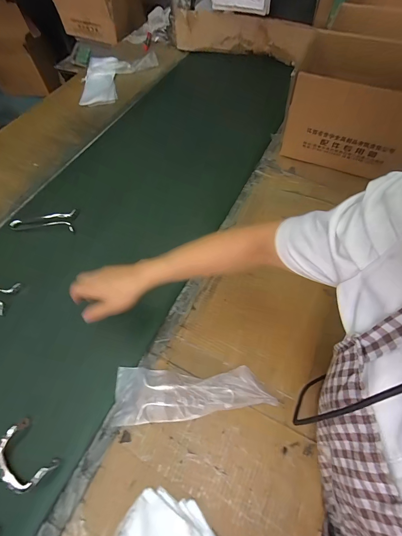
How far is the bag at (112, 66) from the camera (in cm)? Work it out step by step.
Edges: (86, 73), (158, 65)
Actual span ≈ 27.3 cm
Apparent span = √((158 - 86)² + (73 - 65)²) = 72 px
Focal length ≈ 260 px
Depth = focal length × actual span / apparent span = 260 × 27.3 / 72 = 98.6 cm
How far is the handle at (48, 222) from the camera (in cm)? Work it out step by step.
Edges: (9, 223), (73, 225)
Actual span ≈ 16.1 cm
Apparent span = √((73 - 9)² + (225 - 223)²) = 64 px
Depth = focal length × actual span / apparent span = 260 × 16.1 / 64 = 65.4 cm
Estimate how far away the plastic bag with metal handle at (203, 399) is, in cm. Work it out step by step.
Edges: (115, 401), (277, 400)
Actual span ≈ 27.6 cm
Apparent span = √((277 - 115)² + (401 - 400)²) = 162 px
Depth = focal length × actual span / apparent span = 260 × 27.6 / 162 = 44.3 cm
